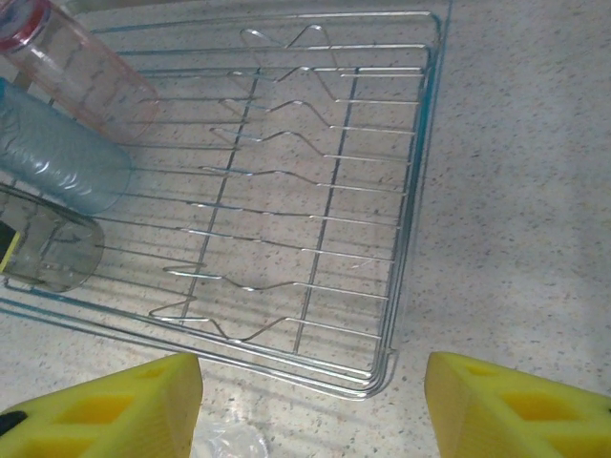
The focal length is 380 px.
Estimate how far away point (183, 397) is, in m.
0.083
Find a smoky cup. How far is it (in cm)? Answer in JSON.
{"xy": [52, 249], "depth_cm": 35.9}
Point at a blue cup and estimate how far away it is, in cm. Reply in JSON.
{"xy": [62, 157], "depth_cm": 33.4}
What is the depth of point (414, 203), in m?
0.337
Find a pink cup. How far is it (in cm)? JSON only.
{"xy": [72, 62], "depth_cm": 33.4}
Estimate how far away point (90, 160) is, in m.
0.359
